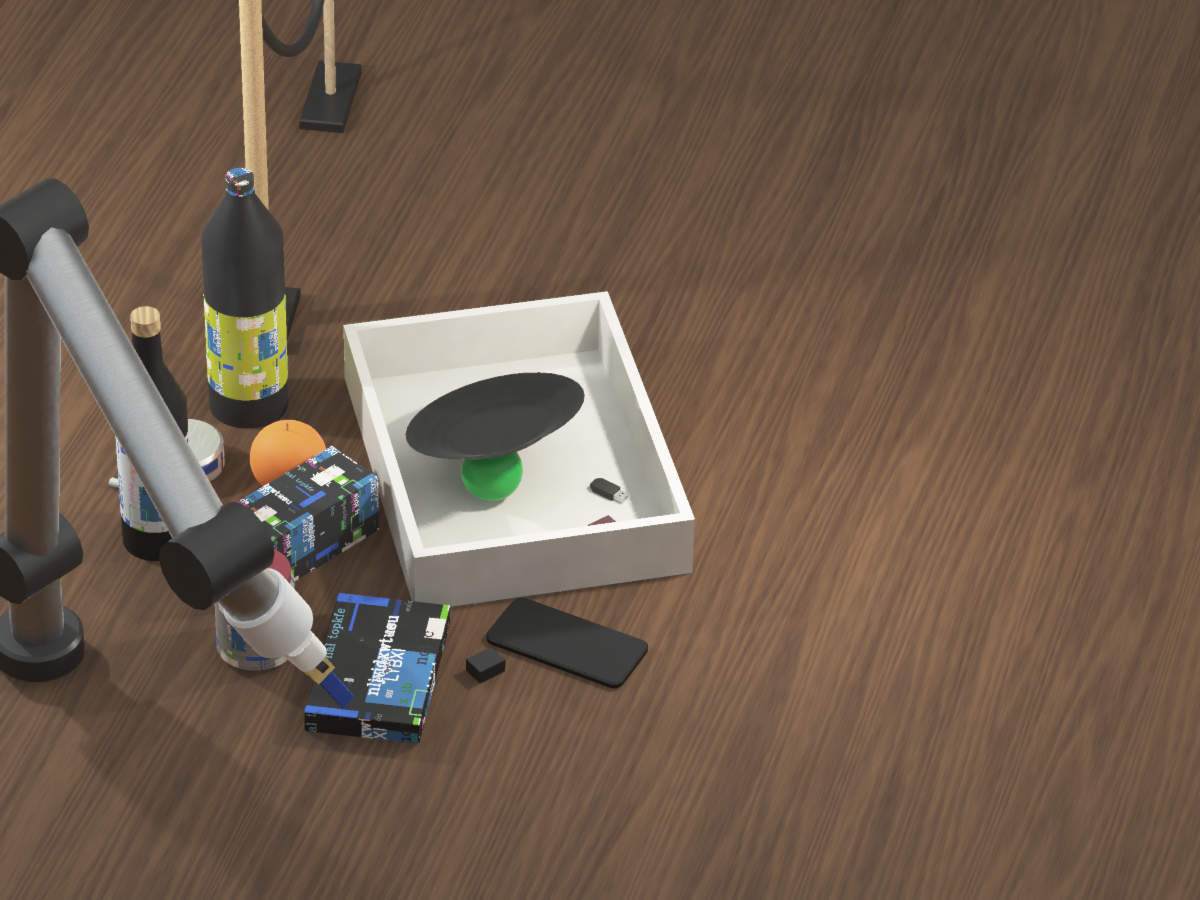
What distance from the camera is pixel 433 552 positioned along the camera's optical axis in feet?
15.06

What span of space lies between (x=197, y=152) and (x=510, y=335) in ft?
1.80

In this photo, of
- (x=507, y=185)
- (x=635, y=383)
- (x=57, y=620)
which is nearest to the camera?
(x=57, y=620)

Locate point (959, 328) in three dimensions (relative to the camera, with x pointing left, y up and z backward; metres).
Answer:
(-0.409, 0.138, -5.020)

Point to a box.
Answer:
(380,667)

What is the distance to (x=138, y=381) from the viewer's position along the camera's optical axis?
407.2 centimetres

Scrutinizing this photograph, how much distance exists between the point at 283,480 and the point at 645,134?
0.84 meters

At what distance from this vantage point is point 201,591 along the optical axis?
3983 mm

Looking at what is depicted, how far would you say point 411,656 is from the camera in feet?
14.88

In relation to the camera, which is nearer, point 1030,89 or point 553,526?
point 553,526

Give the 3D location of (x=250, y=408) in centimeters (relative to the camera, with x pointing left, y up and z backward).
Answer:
(38.3, 4.5, -484.0)

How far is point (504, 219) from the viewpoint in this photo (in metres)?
5.16

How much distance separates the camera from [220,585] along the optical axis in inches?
156.47

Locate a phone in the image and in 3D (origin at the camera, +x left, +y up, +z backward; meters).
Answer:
[567, 642], at (0.034, -0.200, -4.586)

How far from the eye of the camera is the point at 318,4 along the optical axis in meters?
5.16

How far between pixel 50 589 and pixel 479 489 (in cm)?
50.4

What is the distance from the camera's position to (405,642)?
14.936 feet

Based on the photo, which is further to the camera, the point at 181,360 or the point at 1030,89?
the point at 1030,89

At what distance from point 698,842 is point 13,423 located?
2.597 feet
